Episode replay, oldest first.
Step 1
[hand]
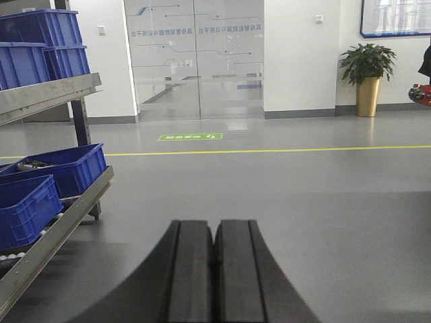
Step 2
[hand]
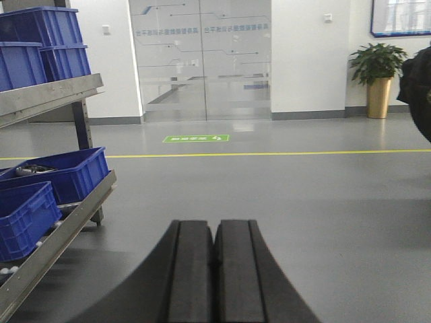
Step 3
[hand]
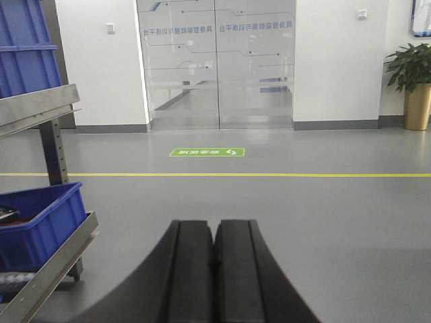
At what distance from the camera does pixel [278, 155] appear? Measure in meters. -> 3.05 meters from the camera.
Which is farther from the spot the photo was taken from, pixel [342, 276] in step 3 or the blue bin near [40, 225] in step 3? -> The more distant is pixel [342, 276] in step 3.
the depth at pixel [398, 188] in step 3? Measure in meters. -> It's 2.26 meters away.
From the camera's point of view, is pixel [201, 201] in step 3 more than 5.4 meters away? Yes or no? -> No.
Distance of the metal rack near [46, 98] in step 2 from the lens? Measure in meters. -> I'd say 1.21 meters.
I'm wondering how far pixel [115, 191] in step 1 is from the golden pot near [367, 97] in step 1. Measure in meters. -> Just about 3.36 meters.
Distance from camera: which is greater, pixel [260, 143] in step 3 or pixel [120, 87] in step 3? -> Probably pixel [120, 87] in step 3.
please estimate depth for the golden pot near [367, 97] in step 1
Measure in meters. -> It's roughly 4.23 meters from the lens.
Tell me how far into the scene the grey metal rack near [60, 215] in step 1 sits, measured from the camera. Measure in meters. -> That's 1.45 meters.
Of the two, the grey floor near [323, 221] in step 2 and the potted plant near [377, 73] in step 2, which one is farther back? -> The potted plant is further.
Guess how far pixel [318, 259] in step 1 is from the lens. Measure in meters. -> It's about 1.58 meters away.
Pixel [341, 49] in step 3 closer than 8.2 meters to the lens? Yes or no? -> Yes.
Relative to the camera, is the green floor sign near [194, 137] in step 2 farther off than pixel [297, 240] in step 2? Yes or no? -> Yes.
